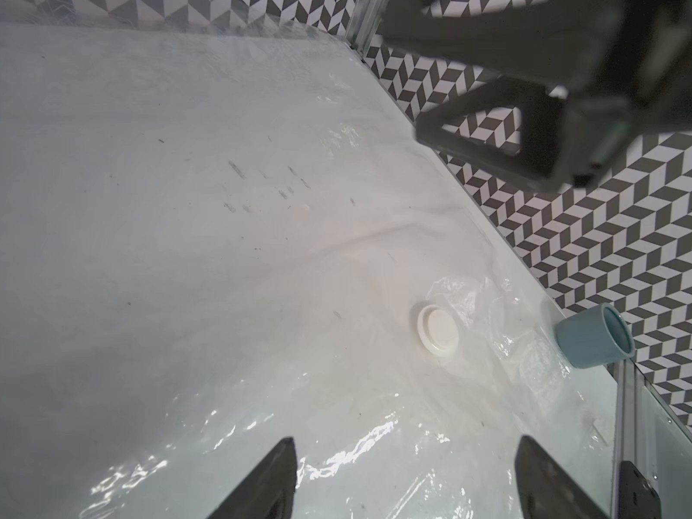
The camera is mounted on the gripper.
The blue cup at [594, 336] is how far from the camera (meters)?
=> roughly 0.353 meters
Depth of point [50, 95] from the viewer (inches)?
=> roughly 10.2 inches
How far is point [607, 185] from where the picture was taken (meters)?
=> roughly 0.399 meters
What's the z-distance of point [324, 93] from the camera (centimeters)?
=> roughly 43.1 centimeters
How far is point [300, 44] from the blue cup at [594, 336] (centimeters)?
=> roughly 57.8 centimeters
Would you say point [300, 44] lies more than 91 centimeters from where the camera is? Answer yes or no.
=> no
